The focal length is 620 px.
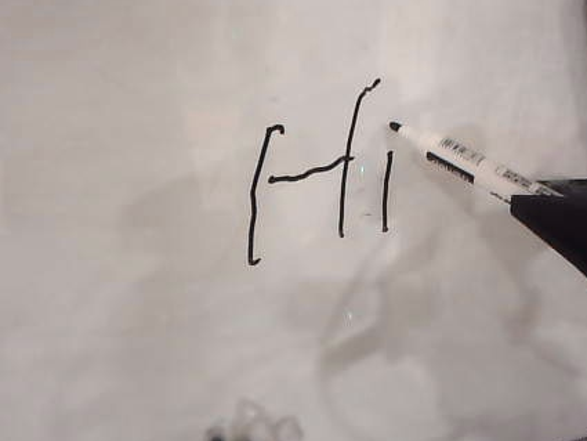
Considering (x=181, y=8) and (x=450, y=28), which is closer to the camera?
(x=181, y=8)

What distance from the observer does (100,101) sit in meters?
0.278

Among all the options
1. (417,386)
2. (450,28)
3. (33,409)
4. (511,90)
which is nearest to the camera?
(33,409)

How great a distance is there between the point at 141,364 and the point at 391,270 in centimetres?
15.4

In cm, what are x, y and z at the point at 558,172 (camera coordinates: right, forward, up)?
(17.4, 41.3, 3.2)

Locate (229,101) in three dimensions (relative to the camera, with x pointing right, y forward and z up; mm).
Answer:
(-31, 303, 58)

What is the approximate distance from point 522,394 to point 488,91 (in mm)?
233

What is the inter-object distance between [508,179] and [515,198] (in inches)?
0.44

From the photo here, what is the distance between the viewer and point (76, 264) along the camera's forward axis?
29.6 centimetres

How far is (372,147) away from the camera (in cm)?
34.6

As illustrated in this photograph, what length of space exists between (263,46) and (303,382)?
19.7 cm

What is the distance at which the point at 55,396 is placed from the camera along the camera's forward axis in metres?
0.312

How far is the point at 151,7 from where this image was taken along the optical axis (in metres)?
0.275

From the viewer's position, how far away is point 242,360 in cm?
35.3

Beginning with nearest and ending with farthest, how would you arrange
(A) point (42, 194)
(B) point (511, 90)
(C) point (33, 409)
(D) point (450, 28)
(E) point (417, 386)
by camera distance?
1. (A) point (42, 194)
2. (C) point (33, 409)
3. (D) point (450, 28)
4. (B) point (511, 90)
5. (E) point (417, 386)

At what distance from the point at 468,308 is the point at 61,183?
26.9cm

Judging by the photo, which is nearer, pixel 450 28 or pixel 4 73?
pixel 4 73

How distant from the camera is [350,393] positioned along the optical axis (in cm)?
39.5

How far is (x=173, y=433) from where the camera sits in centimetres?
34.8

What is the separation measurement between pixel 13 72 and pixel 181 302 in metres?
0.136

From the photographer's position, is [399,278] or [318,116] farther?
[399,278]

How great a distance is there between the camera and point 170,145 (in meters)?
0.297

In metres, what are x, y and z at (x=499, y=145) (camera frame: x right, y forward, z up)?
(0.126, 0.385, 0.046)
